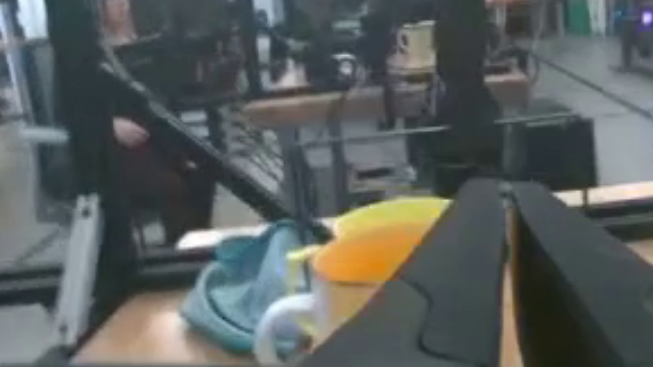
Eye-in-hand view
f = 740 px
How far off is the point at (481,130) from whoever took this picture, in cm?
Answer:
69.0
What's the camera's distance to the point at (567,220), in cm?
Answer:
9.0
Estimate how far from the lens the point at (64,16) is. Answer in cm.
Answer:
72.4
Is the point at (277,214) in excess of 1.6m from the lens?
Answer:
Nope.
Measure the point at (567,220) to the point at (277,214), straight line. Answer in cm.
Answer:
65.3
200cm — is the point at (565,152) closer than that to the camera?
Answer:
Nope.
